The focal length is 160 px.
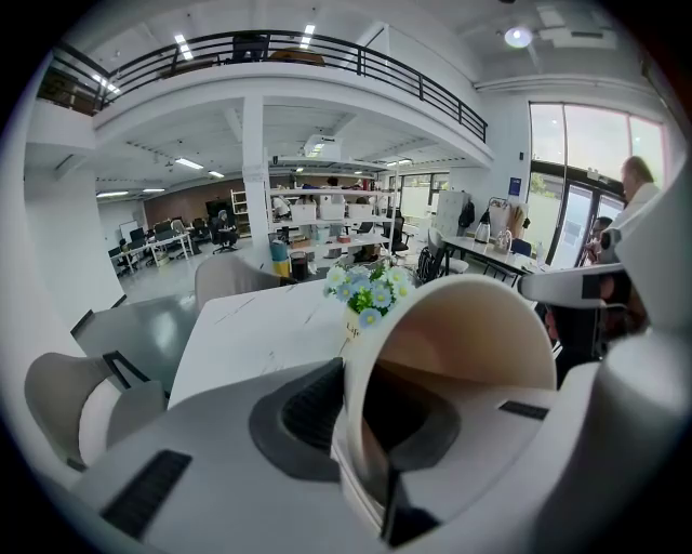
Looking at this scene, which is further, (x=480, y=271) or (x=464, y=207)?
(x=464, y=207)

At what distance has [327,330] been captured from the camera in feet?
1.240

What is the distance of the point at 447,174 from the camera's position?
14.074 ft

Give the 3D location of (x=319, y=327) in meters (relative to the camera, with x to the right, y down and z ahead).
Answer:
(-0.067, 0.122, 0.387)

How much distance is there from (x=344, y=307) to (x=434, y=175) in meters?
6.369

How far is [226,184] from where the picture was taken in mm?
4768

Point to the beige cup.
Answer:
(465, 334)

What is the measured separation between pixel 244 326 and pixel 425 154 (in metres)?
5.487

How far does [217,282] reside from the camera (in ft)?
2.221

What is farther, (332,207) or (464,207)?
(464,207)

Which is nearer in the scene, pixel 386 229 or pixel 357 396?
pixel 357 396

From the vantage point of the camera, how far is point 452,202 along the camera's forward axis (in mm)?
3974

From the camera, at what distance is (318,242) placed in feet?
8.337

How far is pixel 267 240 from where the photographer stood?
189.2 cm

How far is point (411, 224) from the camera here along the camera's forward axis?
5958 millimetres

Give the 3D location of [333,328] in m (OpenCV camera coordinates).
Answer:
(-0.032, 0.123, 0.384)

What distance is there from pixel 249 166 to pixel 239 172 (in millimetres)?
5056

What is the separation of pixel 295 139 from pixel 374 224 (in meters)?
2.796
